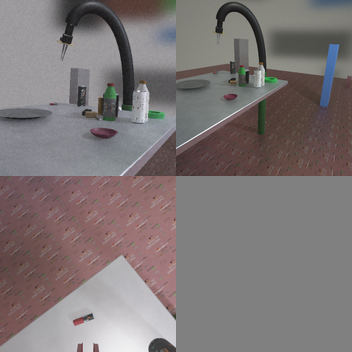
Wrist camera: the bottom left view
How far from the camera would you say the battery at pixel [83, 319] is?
1.3 feet.

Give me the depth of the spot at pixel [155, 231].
3.9 feet.

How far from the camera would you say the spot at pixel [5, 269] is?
4.2 feet.

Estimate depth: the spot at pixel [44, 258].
4.2 feet.

